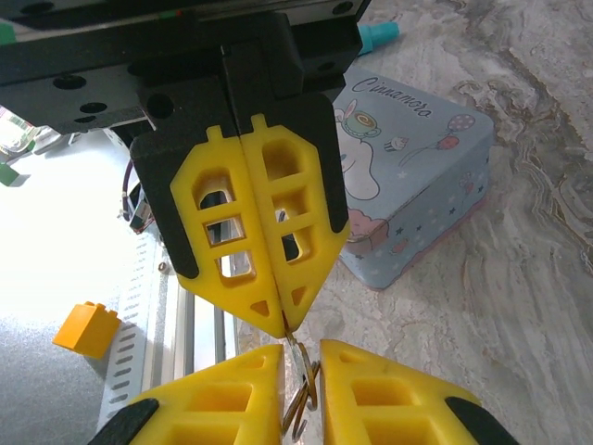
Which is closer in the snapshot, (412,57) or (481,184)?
(481,184)

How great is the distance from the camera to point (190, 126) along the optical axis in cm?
8.8

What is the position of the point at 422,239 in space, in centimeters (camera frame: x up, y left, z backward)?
(-1.2, -9.0, -25.9)

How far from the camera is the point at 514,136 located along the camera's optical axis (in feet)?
1.021

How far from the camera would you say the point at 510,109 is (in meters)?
0.330

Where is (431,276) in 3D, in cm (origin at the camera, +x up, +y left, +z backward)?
(-3.9, -9.8, -26.5)

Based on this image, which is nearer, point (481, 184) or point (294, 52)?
point (294, 52)

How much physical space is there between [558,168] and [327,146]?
26.6 centimetres

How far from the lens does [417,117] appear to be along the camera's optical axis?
258 mm

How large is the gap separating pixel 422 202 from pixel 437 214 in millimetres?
30

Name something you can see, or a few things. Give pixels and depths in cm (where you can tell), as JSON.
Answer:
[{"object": "case", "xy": [408, 176], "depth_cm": 23.1}, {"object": "ring", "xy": [302, 403]}]

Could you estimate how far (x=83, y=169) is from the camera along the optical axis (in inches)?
22.62

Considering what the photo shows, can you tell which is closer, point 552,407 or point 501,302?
point 552,407

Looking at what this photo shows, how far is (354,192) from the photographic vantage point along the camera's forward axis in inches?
9.46

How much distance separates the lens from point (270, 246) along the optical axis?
0.100 metres

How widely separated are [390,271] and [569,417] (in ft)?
0.407

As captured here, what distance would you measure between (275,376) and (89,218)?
19.37 inches

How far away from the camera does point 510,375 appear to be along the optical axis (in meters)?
0.211
